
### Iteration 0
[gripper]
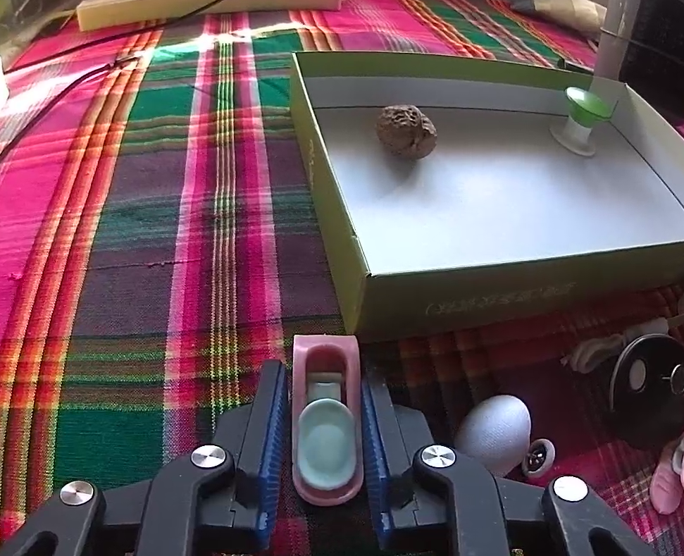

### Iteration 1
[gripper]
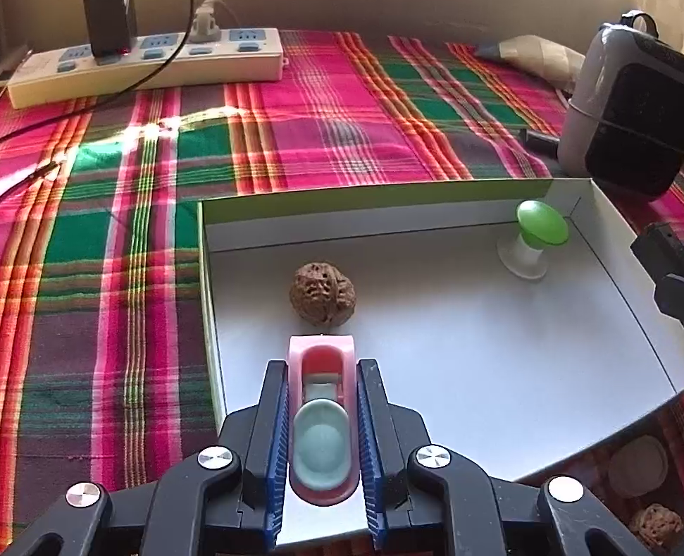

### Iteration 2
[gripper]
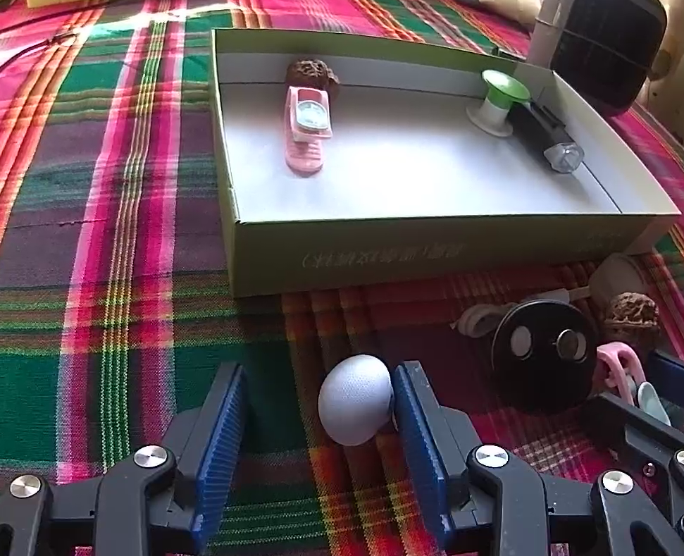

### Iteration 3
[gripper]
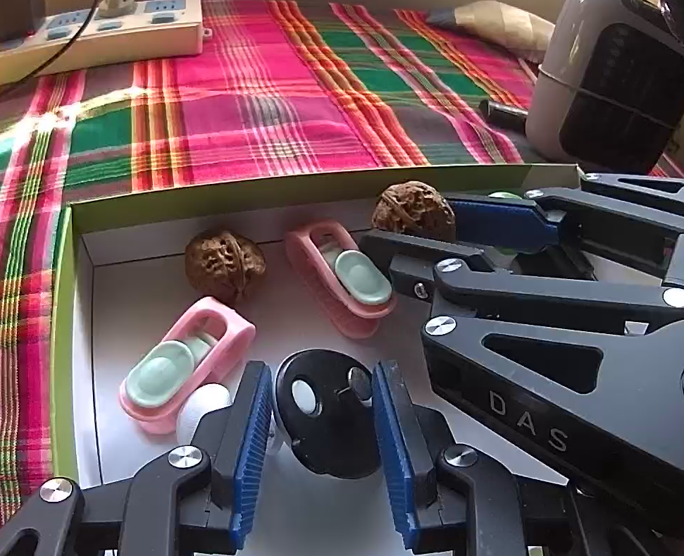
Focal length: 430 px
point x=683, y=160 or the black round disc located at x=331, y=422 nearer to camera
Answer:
The black round disc located at x=331, y=422.
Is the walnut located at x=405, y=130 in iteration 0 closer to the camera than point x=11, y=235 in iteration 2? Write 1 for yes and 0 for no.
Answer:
0
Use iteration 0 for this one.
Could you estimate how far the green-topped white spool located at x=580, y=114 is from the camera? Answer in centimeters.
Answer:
21.4 centimeters.
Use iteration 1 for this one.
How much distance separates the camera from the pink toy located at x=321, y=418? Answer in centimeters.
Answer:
10.3 centimeters.
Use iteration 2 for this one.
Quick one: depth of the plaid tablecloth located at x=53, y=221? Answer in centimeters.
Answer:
14.5 centimeters.
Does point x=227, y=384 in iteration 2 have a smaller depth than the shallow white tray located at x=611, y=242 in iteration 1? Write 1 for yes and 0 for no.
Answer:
1
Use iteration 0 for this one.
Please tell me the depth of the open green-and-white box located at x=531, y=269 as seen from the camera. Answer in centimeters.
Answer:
12.3 centimeters.
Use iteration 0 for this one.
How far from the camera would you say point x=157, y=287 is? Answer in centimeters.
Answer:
14.6 centimeters.
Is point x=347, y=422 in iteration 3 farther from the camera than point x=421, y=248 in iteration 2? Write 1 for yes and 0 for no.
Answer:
0
